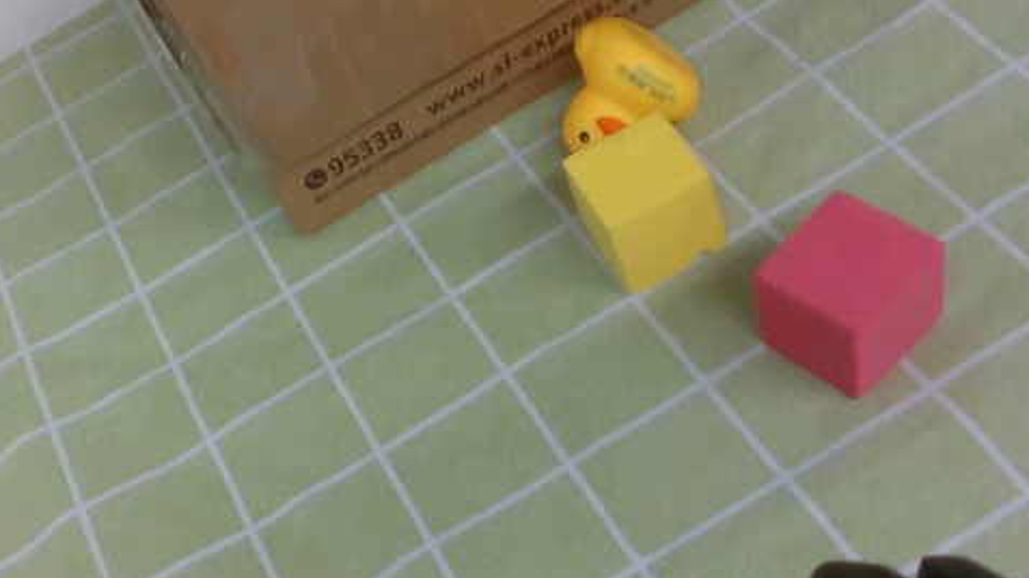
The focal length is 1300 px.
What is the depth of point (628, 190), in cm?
41.8
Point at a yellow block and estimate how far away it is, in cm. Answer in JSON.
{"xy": [643, 190], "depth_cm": 41.6}
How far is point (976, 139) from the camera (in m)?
0.435
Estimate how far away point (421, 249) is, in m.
0.480
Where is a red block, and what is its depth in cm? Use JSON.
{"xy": [851, 290], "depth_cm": 37.3}
